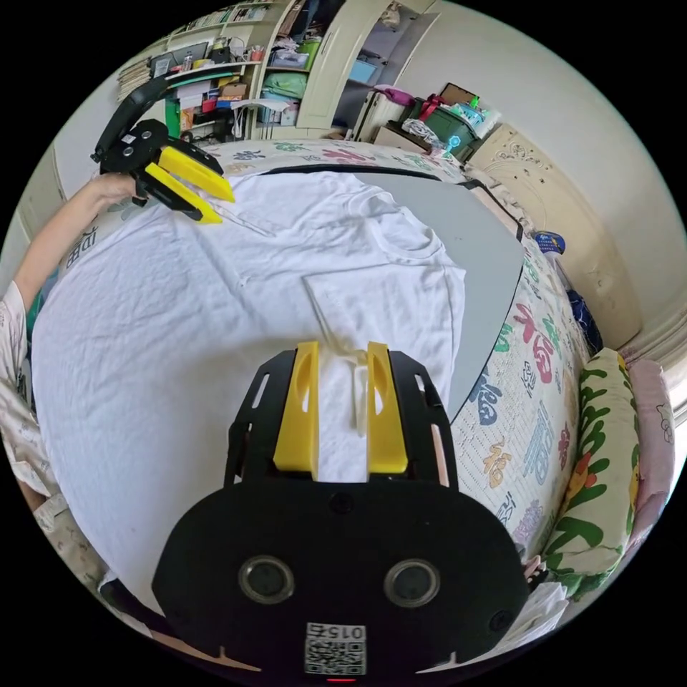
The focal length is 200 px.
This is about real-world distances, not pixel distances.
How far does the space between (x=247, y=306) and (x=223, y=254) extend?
113mm

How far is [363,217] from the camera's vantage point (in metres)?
0.383

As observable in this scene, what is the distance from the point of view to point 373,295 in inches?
12.37

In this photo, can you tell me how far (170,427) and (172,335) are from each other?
0.387 feet

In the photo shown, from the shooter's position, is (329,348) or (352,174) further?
(352,174)

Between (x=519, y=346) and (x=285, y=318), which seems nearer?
(x=285, y=318)

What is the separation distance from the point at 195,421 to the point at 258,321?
0.148m

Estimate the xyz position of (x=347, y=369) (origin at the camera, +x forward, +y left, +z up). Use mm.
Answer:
(263, -6, -25)

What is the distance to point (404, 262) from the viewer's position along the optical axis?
0.362 meters

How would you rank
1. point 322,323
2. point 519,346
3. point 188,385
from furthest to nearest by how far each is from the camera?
point 519,346, point 322,323, point 188,385

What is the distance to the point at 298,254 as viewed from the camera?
1.000 feet

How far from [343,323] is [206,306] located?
19.6cm

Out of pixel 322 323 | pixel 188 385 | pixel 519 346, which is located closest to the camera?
pixel 188 385

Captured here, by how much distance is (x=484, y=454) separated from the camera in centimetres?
29.2

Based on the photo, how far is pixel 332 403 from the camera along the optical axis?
243 mm

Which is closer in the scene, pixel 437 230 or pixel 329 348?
pixel 329 348

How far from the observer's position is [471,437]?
29.7 cm

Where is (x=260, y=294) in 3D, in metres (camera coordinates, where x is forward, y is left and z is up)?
(0.264, 0.116, 0.078)

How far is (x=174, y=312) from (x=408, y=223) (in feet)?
1.676

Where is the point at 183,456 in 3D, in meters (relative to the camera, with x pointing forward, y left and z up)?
(0.170, 0.184, -0.124)

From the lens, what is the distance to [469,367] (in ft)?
1.096

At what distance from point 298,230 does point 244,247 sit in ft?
0.337

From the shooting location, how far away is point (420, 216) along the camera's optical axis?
1.622ft
